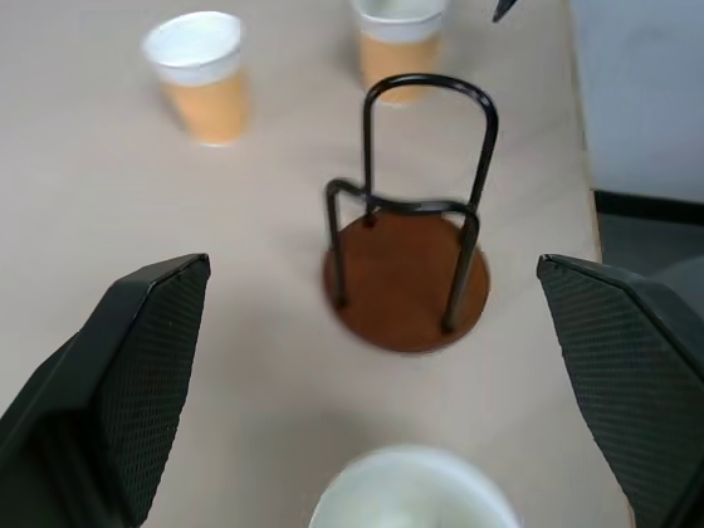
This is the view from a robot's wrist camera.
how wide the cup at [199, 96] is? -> Maybe 2.5 inches.
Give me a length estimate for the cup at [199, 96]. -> Best guess, 3.9 inches.
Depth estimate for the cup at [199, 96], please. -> Its depth is about 14.6 inches.
